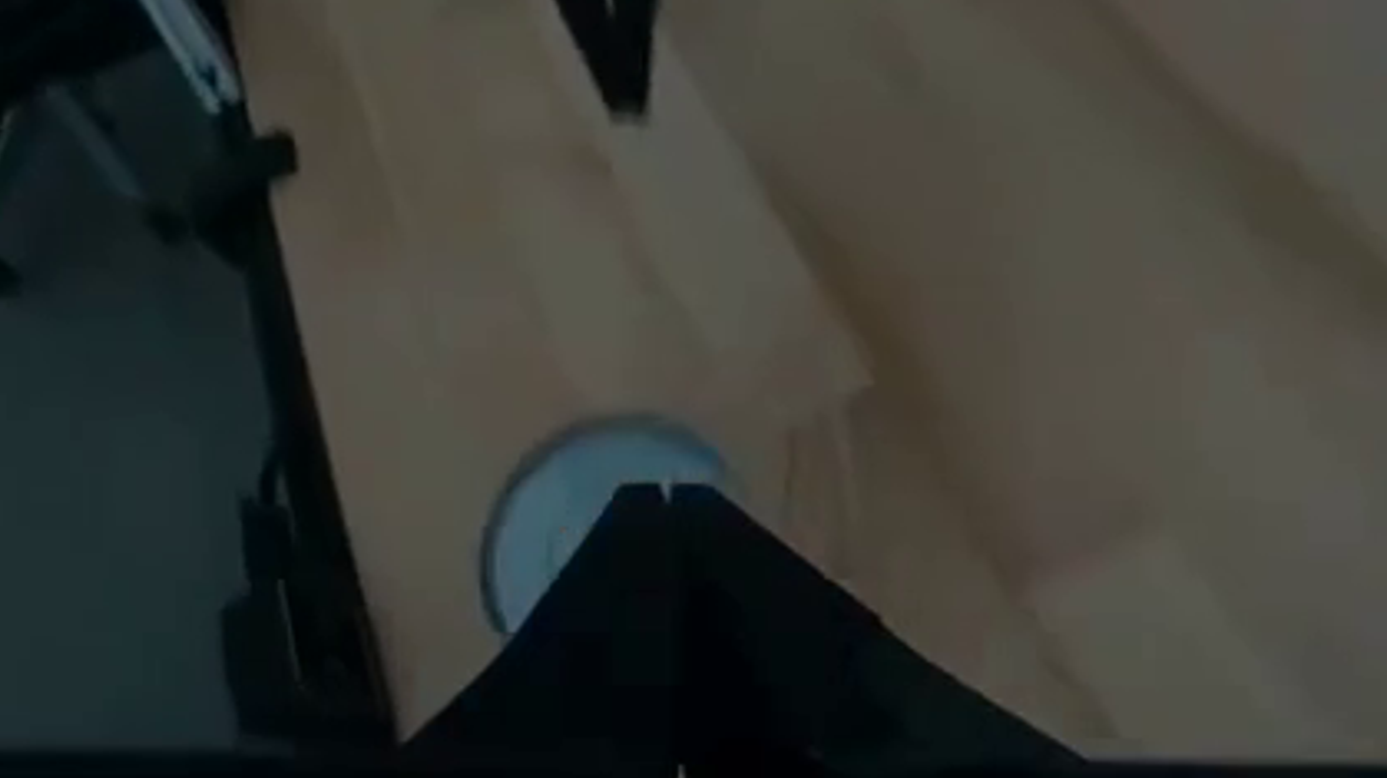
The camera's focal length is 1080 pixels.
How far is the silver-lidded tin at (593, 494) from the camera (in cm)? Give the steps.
Real size: about 8.1 cm
Endpoints: (481, 568), (692, 430)
Apparent size = sqrt((692 - 481)^2 + (568 - 430)^2) = 252 px
Depth = focal length * real size / apparent size = 1080 * 8.1 / 252 = 34.7 cm
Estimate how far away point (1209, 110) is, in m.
0.355
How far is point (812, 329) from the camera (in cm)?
37.4
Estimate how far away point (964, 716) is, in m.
0.060
